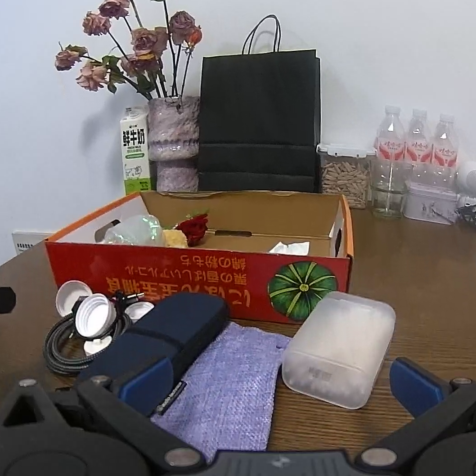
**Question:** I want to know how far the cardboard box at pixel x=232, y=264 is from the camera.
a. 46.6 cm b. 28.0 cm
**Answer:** b

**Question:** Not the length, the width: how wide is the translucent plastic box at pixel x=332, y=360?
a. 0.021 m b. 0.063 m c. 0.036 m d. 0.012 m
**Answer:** b

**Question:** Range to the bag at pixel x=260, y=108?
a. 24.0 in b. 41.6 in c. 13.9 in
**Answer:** a

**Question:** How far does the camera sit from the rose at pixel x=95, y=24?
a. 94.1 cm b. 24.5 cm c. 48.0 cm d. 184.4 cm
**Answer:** c

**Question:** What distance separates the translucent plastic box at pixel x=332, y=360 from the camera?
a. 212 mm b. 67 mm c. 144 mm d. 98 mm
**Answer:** a

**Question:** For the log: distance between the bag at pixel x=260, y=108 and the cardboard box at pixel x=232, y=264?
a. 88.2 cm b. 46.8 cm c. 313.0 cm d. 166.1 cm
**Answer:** b

